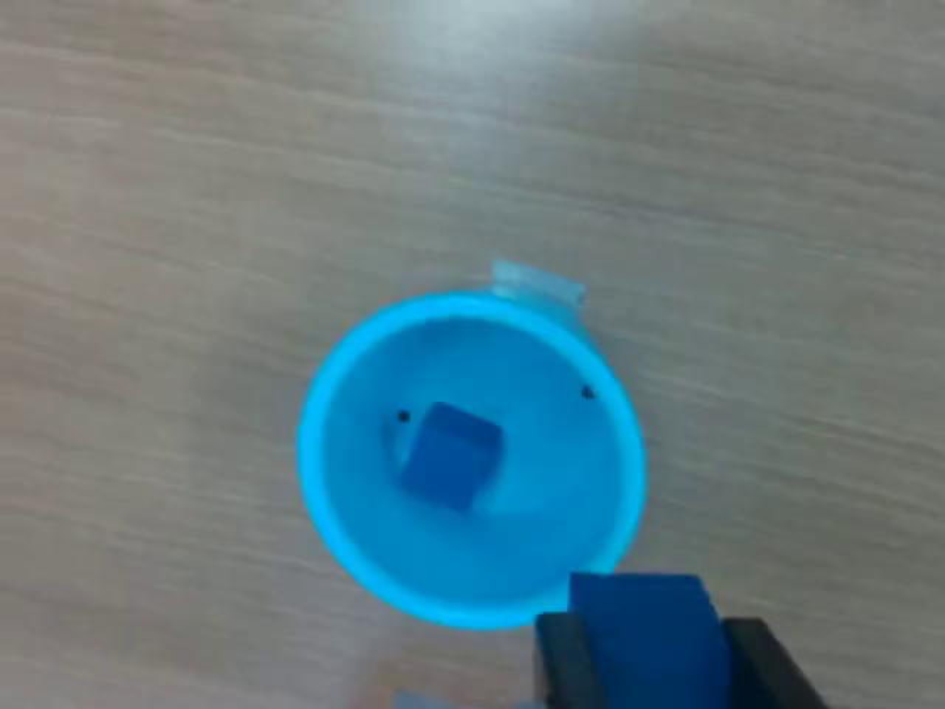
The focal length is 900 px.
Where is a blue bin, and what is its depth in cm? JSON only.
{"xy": [504, 358], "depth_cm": 31.7}
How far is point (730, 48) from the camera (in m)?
0.288
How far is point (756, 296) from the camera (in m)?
0.304
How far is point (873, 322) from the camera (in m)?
0.301
